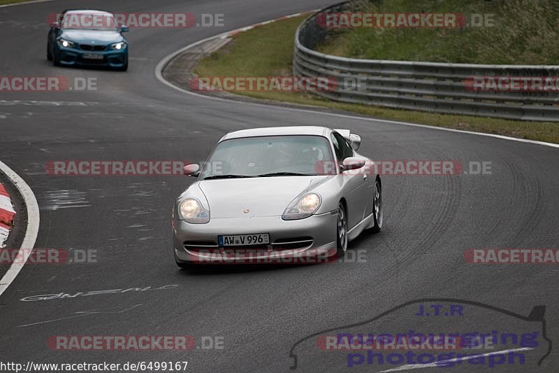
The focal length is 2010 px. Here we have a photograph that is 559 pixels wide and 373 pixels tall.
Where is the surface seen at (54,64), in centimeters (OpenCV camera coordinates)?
(-671, -364, 5991)

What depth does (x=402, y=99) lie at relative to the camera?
1885 inches

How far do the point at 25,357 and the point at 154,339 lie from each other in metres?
1.03

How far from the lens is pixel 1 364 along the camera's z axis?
43.6 feet

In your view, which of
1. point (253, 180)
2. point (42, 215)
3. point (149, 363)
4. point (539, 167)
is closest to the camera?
point (149, 363)

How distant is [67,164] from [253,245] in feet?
45.2

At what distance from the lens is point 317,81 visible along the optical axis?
55406 mm

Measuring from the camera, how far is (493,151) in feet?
110

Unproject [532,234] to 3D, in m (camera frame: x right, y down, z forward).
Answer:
(2.60, 0.49, 20.69)

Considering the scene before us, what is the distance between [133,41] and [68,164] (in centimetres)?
4357

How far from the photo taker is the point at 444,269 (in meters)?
18.0

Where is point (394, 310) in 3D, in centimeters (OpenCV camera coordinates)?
(87, 93, 1520)

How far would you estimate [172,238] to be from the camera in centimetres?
2019

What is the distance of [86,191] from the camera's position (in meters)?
28.2

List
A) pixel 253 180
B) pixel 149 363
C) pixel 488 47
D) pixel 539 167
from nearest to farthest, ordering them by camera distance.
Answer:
pixel 149 363 → pixel 253 180 → pixel 539 167 → pixel 488 47

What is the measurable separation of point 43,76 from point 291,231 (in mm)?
36838

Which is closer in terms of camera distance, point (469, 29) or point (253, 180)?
point (253, 180)

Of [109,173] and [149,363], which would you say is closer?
[149,363]

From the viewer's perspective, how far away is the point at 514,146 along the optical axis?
34.7 m

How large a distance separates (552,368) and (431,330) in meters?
1.87

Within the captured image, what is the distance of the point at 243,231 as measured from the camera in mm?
18641

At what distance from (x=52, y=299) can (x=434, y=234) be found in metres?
5.55

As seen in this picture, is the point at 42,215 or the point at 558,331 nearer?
the point at 558,331
